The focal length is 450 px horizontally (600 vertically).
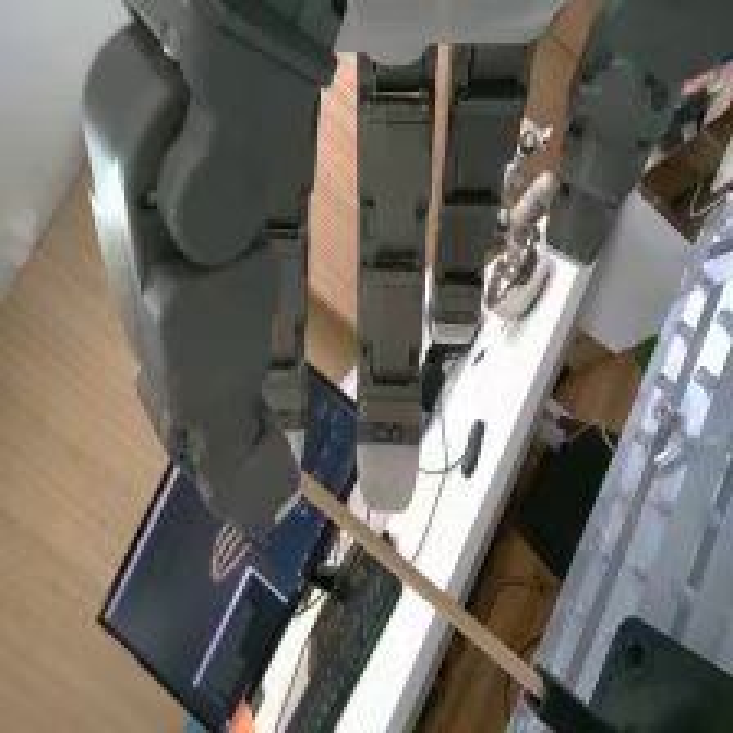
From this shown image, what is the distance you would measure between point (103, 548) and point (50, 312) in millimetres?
1018

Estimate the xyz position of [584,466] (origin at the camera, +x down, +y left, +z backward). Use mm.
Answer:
(140, -388, -815)

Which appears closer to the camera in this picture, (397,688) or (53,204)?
(397,688)

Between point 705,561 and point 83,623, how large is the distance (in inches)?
115.21

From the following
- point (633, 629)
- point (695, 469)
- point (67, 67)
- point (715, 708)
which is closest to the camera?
point (715, 708)

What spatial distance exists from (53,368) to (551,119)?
316.6 cm

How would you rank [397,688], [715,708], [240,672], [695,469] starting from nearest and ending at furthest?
[715,708] → [695,469] → [397,688] → [240,672]

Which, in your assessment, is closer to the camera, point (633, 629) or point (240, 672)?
point (633, 629)

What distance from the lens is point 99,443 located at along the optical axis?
2.45 metres

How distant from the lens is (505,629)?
1609 mm

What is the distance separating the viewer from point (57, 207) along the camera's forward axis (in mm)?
2484

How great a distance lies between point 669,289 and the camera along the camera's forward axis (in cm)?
59.2

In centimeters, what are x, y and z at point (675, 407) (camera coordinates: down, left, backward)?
(1.6, -15.0, -22.0)

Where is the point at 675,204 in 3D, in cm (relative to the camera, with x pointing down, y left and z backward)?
(-50.5, -127.2, -185.8)

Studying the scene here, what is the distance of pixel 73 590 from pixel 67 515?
0.30 metres

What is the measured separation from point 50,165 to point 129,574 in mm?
2215

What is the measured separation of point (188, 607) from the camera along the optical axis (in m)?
0.85

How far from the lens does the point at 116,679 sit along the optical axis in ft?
7.78

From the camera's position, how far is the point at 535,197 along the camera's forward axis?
2467 millimetres

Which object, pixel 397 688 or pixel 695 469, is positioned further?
pixel 397 688

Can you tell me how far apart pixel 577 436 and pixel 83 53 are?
8.724ft

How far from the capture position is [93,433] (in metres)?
2.45

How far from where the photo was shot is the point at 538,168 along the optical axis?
283.3 cm
